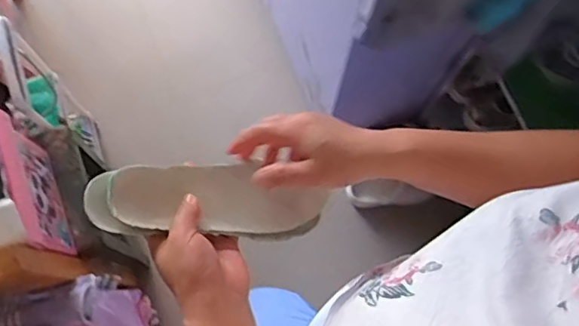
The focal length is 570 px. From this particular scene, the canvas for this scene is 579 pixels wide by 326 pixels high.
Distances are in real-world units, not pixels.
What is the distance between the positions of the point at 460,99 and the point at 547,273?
0.903 meters

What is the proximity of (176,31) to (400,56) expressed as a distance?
2.481ft

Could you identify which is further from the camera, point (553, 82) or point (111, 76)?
point (111, 76)

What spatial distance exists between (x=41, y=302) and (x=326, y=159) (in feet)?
2.210

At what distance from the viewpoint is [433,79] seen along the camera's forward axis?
4.058ft

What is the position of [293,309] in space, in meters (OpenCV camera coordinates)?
(0.006, 0.222, 0.873)

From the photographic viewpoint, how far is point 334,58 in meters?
1.380

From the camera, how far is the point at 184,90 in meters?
1.746

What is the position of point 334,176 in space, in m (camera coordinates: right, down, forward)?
(0.038, 0.011, 0.488)

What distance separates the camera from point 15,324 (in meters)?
0.923

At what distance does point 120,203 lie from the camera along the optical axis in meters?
0.467

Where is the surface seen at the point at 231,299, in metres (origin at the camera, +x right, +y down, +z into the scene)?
(-0.046, 0.108, 0.452)

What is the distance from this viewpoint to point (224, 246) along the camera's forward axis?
1.689ft

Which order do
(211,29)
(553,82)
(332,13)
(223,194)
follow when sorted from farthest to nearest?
1. (211,29)
2. (332,13)
3. (553,82)
4. (223,194)

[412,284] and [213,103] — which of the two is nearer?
[412,284]

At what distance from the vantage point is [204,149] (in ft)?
5.870

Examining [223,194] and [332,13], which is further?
[332,13]

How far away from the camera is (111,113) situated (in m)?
1.727

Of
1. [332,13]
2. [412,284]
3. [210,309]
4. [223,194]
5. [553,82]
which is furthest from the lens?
[332,13]

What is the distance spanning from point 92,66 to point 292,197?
1.317 m

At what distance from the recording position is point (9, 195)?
31.73 inches

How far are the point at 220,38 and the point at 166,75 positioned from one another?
0.660ft

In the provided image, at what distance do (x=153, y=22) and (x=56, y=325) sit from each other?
1.000 metres
